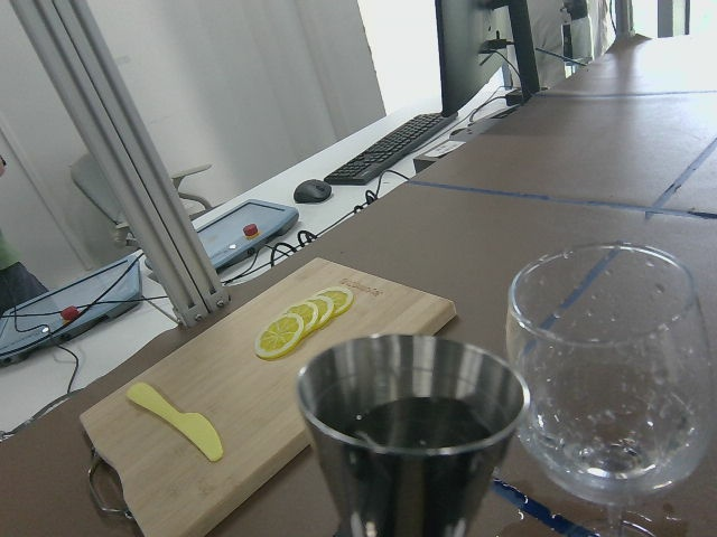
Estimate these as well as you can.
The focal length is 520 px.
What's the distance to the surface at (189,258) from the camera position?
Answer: about 63.7cm
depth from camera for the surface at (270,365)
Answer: about 51.7cm
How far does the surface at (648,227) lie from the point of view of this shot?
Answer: about 56.1cm
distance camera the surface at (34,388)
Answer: about 85.6cm
